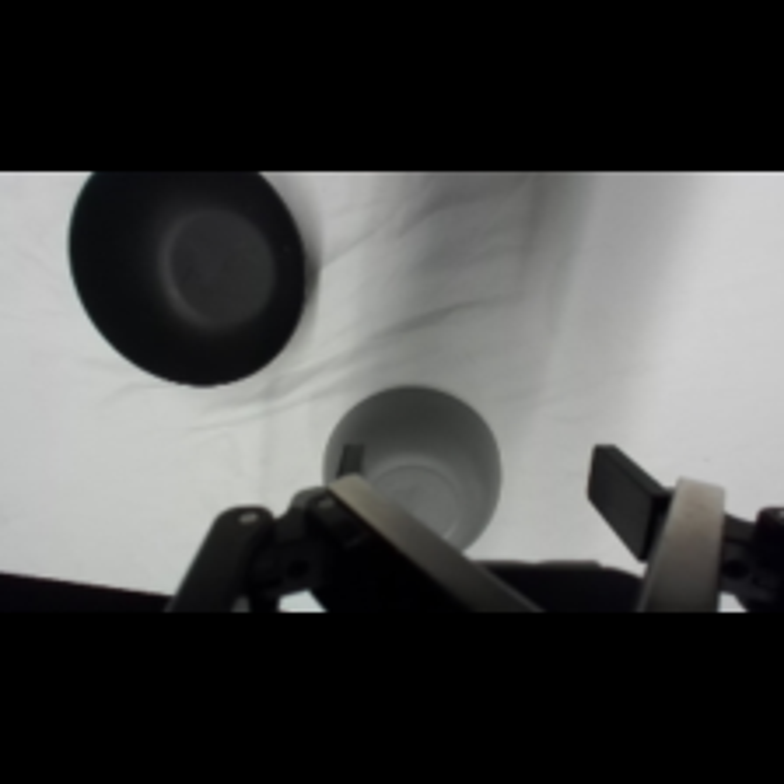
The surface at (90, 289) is 4.9 centimeters above the work surface.
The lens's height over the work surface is 38.5 centimeters.
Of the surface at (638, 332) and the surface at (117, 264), the surface at (638, 332) is lower.
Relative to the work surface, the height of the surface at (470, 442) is 2.0 centimeters.
